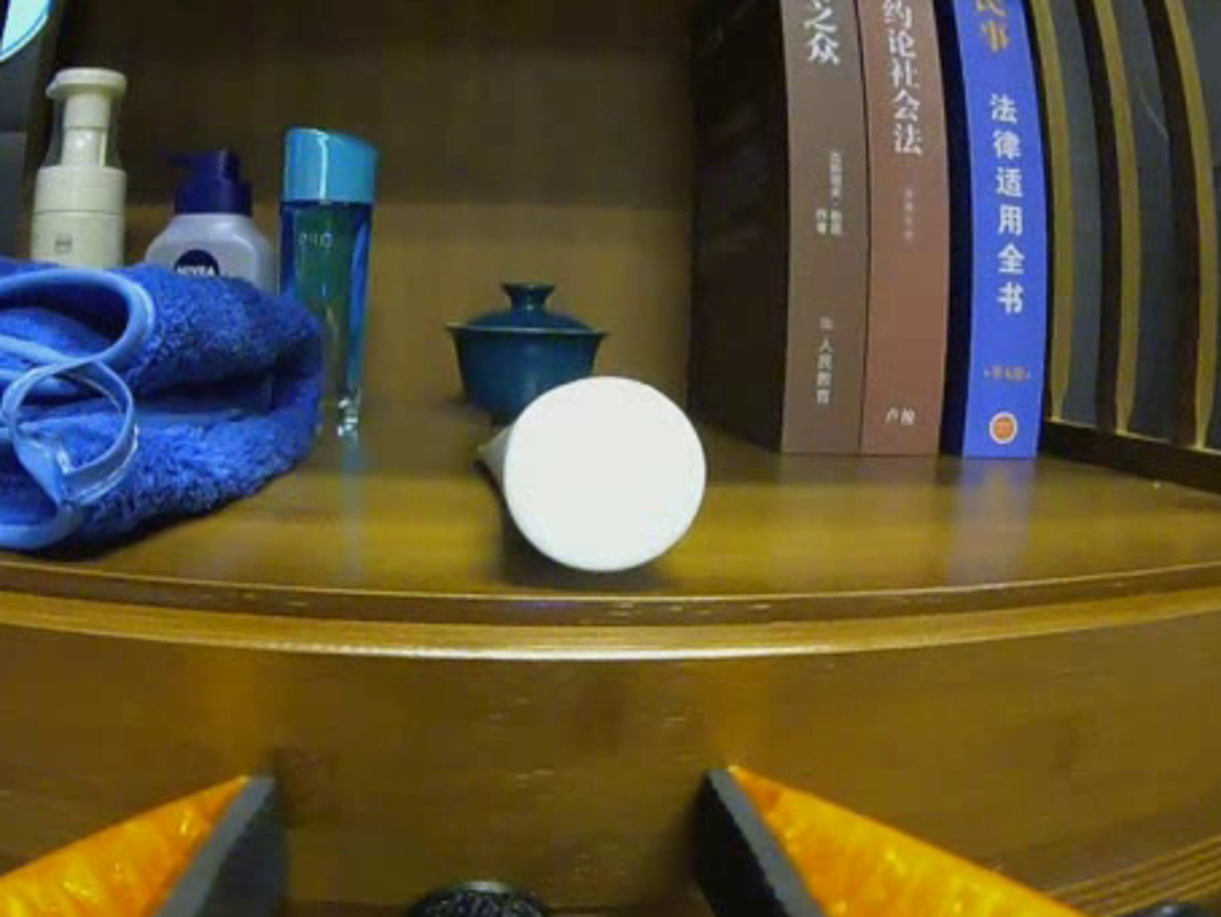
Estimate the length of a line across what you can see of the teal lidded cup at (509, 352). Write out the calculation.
Actual size ≈ 5.8 cm
Edges: (460, 381), (572, 316)
Apparent size = √((572 − 460)² + (381 − 316)²) = 129 px
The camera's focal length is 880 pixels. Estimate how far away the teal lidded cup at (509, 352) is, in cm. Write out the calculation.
Depth = focal length × actual size ÷ apparent size = 880 × 5.8 ÷ 129 = 39.6 cm
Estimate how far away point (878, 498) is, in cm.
24.2
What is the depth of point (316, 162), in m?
0.337
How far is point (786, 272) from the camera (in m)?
0.333
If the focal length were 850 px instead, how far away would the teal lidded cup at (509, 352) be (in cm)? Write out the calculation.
Depth = focal length × actual size ÷ apparent size = 850 × 5.8 ÷ 129 = 38.2 cm
